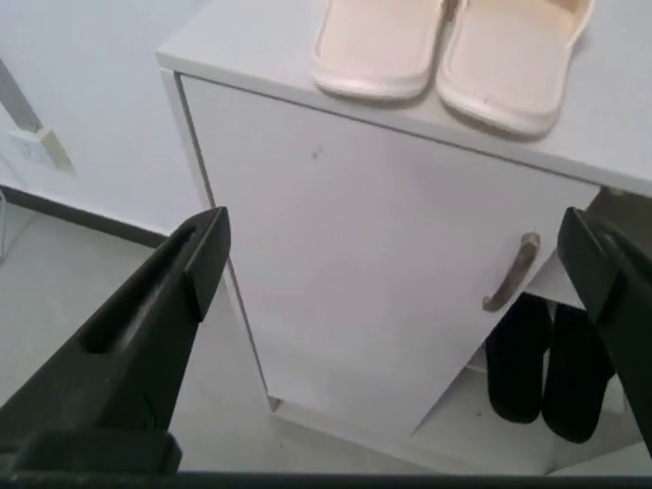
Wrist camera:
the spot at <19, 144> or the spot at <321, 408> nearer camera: The spot at <321, 408>.
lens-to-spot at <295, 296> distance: 519 mm.
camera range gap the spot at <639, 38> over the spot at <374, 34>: 59 mm.
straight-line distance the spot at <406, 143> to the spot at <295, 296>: 275 mm.
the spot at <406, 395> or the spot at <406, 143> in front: The spot at <406, 143>.
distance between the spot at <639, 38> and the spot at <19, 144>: 1155 mm.
